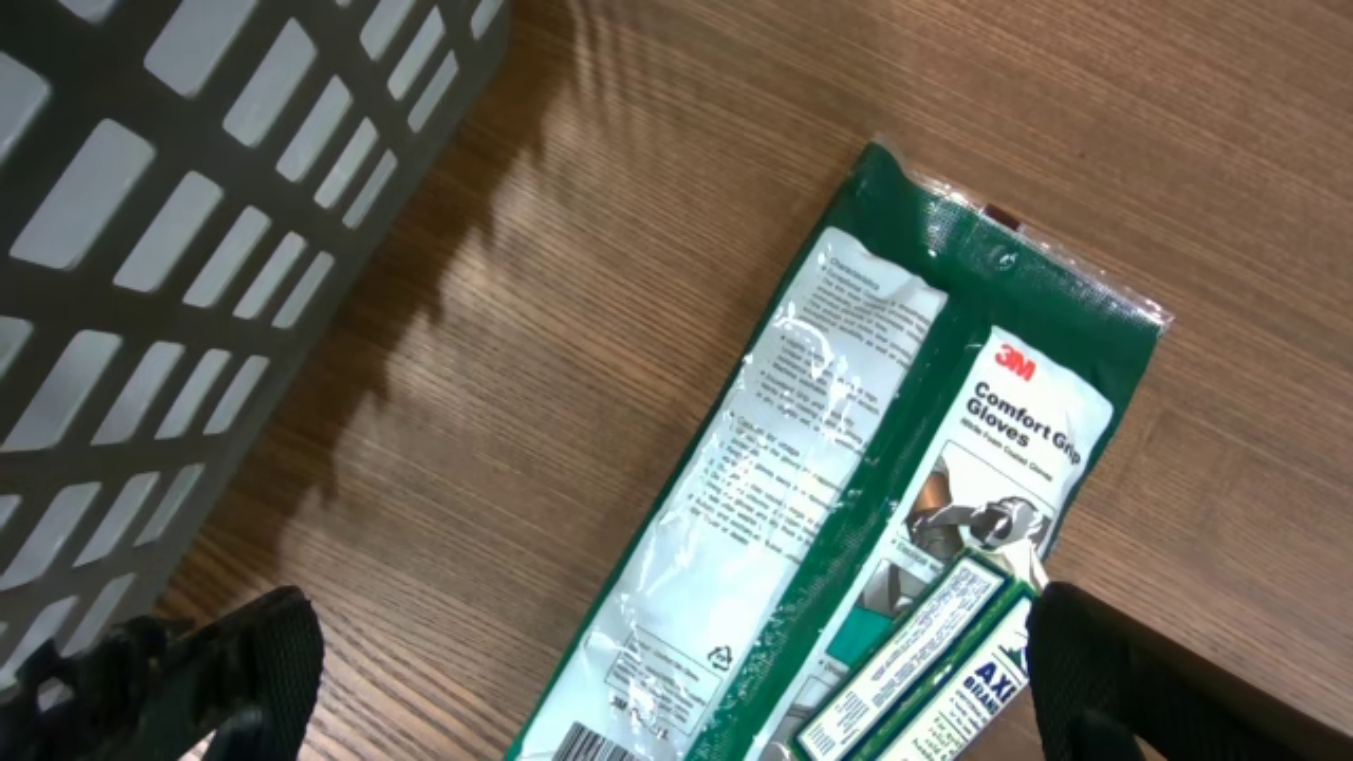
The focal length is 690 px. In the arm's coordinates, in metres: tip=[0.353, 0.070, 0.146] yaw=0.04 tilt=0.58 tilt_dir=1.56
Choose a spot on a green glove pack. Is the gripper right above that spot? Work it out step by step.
Green glove pack: at (891, 527)
Where the gripper would land: (662, 530)
Gap right in the picture ≈ 0.079 m
Gap up in the picture ≈ 0.002 m
Picture right, in the arm's axes = (cos(yaw), sin(yaw)) = (cos(0.04), sin(0.04)) = (0.999, 0.040)
Picture up, in the arm's axes = (-sin(yaw), cos(yaw)) = (-0.040, 0.999)
Move = gap right × picture right + gap up × picture up = 0.079 × (0.999, 0.040) + 0.002 × (-0.040, 0.999) = (0.079, 0.005) m
New position = tip + move = (0.353, 0.070) + (0.079, 0.005) = (0.432, 0.075) m
Distance to move = √(0.079² + 0.005²) = 0.079 m
Lined up (within 0.02 m)? 0.079 ≥ 0.02, so no
